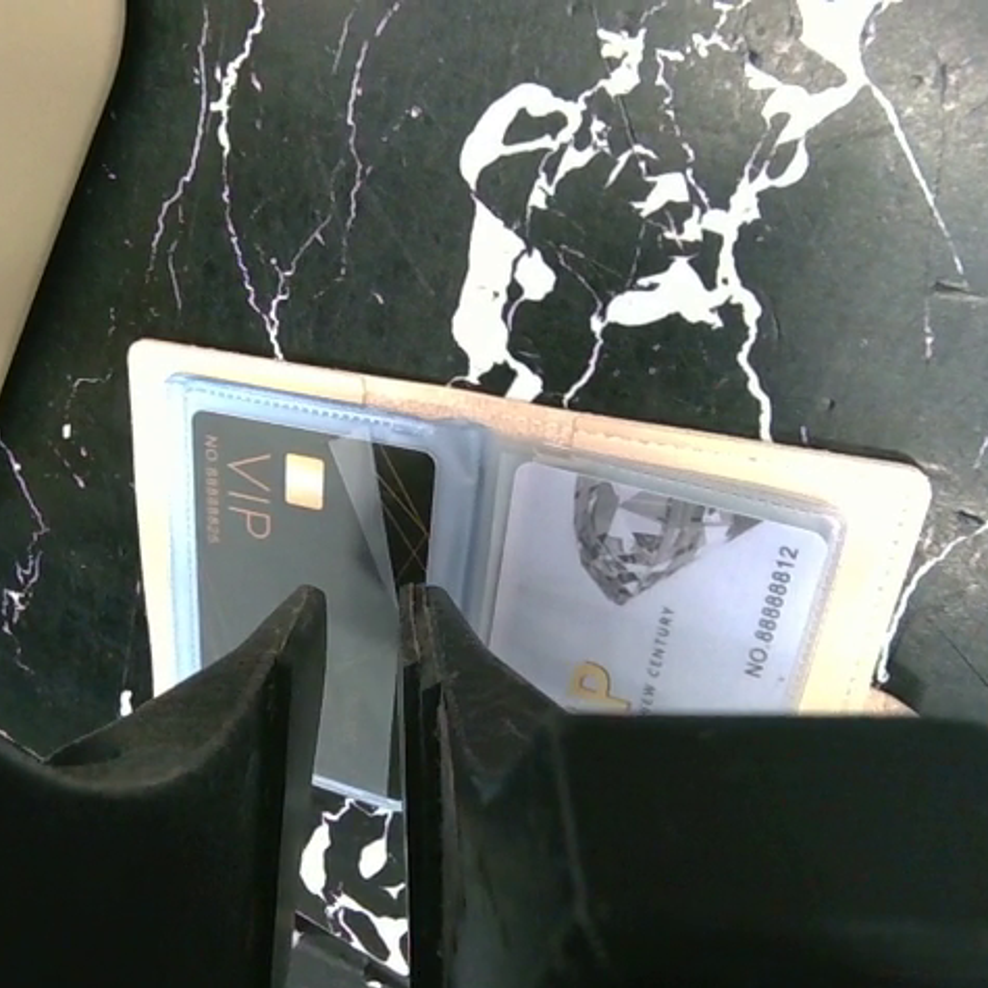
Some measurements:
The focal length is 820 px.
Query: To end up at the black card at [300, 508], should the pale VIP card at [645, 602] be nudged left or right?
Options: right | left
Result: left
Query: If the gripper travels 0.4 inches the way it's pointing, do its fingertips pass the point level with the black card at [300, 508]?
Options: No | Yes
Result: No
